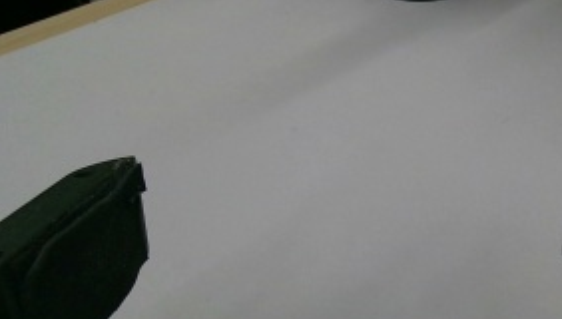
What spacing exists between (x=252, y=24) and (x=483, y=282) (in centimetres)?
25.0

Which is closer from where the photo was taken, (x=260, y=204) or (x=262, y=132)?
(x=260, y=204)

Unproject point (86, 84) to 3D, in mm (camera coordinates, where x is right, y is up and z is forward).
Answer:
(-128, 50, 304)

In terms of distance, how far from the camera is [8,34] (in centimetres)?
43.1

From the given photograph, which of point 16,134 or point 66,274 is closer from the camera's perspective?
point 66,274

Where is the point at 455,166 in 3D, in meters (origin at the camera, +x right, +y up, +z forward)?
(0.084, -0.003, 0.202)

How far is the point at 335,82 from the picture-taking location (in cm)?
26.4

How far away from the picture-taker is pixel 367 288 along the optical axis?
16.5cm

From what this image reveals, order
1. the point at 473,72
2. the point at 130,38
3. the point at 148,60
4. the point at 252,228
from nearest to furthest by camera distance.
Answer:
the point at 252,228 → the point at 473,72 → the point at 148,60 → the point at 130,38

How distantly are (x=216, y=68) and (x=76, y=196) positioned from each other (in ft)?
0.746

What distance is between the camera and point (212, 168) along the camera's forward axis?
22.7cm

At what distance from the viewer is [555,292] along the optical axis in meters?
0.150

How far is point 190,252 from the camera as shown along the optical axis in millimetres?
192

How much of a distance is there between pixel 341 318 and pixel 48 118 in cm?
22.2

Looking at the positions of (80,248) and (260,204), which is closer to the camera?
(80,248)

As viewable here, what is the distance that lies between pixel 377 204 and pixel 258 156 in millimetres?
69

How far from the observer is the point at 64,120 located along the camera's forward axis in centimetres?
27.8

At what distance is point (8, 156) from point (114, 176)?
211mm

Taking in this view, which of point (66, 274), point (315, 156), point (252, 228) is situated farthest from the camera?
point (315, 156)

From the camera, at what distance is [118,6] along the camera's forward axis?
0.417 m

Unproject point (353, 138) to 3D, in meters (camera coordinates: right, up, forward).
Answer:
(0.039, 0.011, 0.226)

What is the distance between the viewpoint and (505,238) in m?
0.170

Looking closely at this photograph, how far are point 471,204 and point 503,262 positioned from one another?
31 mm
